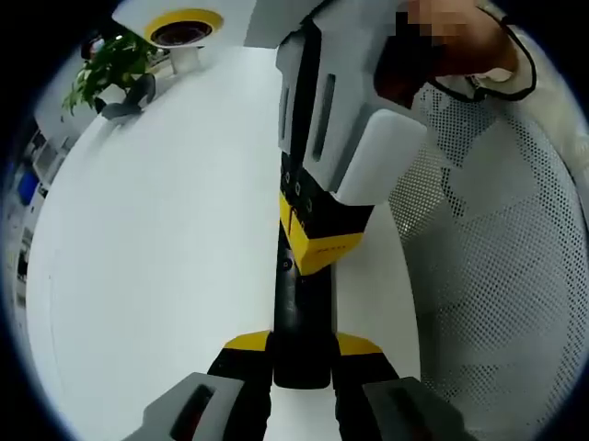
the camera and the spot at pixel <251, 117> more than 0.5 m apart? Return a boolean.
False

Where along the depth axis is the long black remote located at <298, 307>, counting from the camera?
0.120 m

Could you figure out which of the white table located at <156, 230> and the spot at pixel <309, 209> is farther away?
The white table located at <156, 230>

